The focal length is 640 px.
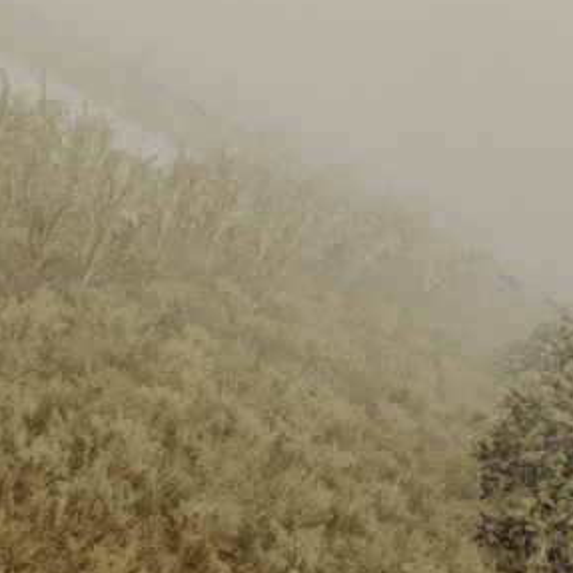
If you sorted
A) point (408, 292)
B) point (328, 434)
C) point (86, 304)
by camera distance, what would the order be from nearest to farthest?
point (86, 304), point (328, 434), point (408, 292)

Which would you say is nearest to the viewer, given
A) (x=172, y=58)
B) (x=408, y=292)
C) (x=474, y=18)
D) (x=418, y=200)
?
(x=408, y=292)

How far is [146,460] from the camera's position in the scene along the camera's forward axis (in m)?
5.10

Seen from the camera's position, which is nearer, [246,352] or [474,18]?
[246,352]

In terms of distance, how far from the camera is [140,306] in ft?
26.3

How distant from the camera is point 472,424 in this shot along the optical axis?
33.1 ft

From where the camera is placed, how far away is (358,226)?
16.4m

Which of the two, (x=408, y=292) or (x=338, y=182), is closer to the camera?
(x=408, y=292)

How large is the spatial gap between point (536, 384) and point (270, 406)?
9.54 ft

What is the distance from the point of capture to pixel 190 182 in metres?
9.77

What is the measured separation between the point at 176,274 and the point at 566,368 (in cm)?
525

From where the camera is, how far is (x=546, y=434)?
7.41 metres

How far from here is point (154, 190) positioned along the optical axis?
1125 cm

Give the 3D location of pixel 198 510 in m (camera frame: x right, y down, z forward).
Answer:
(-0.67, 1.69, 4.74)

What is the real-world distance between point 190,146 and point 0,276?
16003mm

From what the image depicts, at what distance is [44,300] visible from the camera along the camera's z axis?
6475 mm

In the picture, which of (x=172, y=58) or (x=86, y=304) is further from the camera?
(x=172, y=58)

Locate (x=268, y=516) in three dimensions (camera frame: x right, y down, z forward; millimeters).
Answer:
(-162, 1998, 5480)
